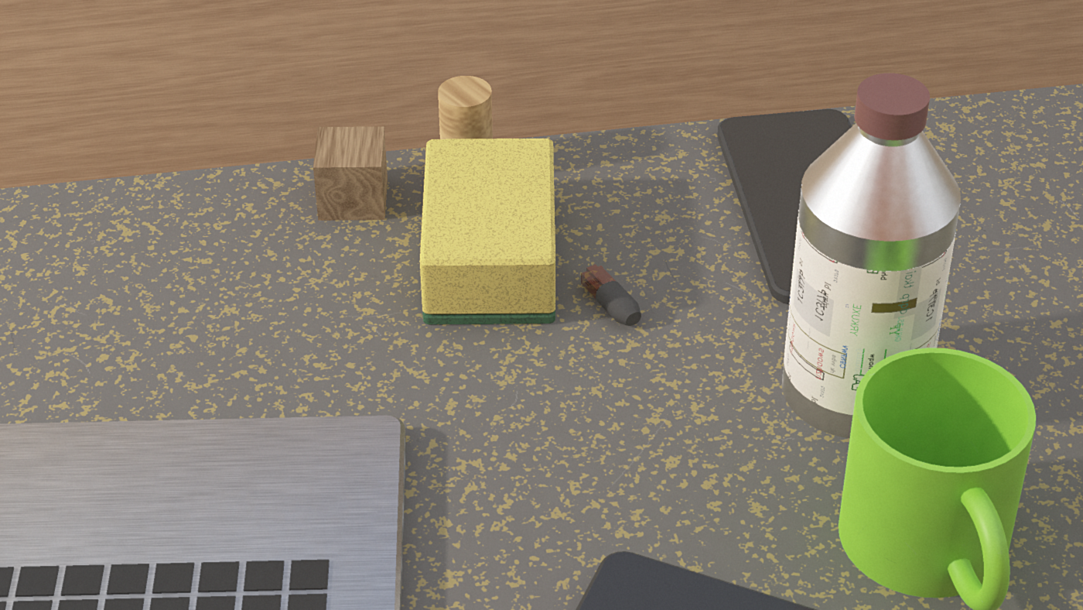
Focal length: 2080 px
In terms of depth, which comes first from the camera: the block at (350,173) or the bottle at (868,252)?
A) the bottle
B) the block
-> A) the bottle
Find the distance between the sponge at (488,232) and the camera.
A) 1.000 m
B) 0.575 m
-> A) 1.000 m
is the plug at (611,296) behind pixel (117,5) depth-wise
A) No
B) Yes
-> A) No
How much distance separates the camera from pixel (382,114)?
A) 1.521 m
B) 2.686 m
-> A) 1.521 m
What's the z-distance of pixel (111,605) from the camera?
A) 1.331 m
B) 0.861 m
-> B) 0.861 m
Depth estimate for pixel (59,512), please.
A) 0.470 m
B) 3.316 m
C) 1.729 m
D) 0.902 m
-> D) 0.902 m
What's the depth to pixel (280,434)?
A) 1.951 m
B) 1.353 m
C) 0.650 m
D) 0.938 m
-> D) 0.938 m
